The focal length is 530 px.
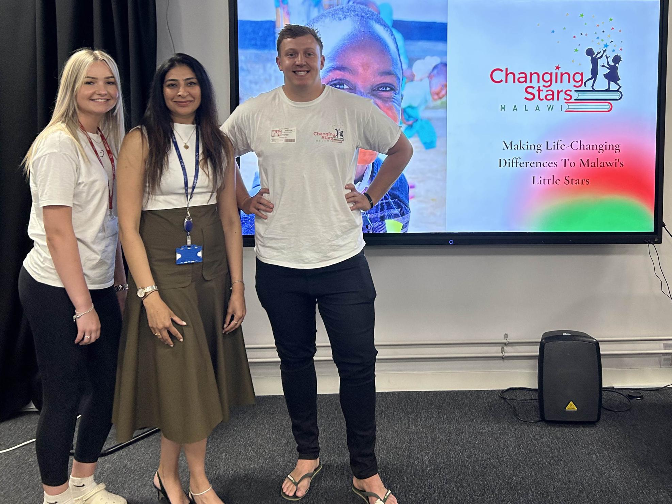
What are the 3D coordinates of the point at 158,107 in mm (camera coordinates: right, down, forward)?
(-540, -438, 1609)

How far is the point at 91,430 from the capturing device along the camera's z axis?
5.88 ft

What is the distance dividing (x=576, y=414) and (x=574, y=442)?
0.18m

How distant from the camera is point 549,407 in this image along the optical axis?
8.05 ft

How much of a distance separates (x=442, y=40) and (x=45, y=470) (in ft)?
7.98

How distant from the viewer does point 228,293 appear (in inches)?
71.3

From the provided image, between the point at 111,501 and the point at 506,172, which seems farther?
the point at 506,172

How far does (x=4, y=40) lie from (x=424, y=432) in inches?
104

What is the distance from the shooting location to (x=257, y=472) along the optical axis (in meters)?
2.10

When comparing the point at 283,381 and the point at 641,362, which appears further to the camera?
the point at 641,362

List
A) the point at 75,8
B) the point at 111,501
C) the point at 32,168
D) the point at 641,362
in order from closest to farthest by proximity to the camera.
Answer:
the point at 32,168, the point at 111,501, the point at 75,8, the point at 641,362

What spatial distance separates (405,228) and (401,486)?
4.05ft

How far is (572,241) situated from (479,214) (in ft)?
1.61

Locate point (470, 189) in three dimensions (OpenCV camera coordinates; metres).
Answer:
(0.68, -0.32, 2.68)

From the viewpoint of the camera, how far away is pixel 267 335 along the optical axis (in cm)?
287

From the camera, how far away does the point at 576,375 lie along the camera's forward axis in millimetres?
2457

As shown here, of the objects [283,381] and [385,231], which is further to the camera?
[385,231]

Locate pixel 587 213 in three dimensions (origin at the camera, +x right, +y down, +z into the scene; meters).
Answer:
(1.28, -0.20, 2.69)

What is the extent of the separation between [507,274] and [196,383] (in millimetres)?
1833

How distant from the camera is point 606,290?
285 cm

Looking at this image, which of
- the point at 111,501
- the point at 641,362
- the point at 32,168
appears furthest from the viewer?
the point at 641,362

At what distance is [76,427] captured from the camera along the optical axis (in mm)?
2537

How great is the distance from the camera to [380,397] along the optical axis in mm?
2793
